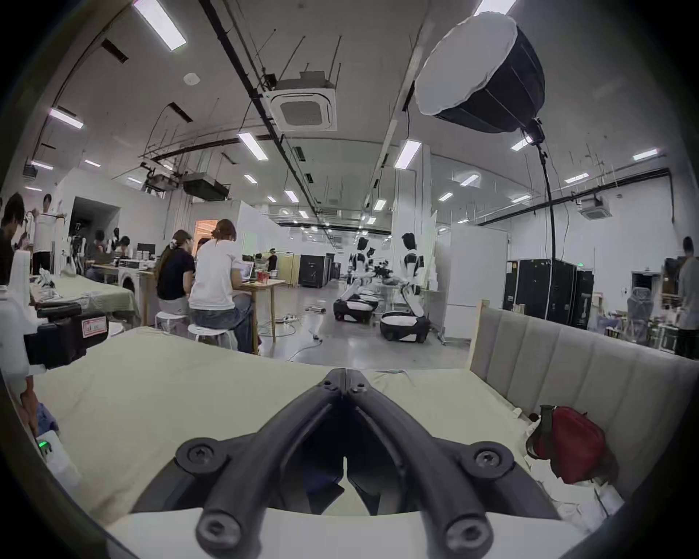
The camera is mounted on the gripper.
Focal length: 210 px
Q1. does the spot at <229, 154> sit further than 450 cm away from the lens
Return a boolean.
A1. True

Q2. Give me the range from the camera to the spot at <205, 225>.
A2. Approximately 601 cm

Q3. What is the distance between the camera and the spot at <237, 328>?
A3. Approximately 146 cm

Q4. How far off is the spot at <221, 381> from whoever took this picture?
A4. Approximately 62 cm

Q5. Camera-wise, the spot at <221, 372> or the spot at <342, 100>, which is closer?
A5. The spot at <221, 372>

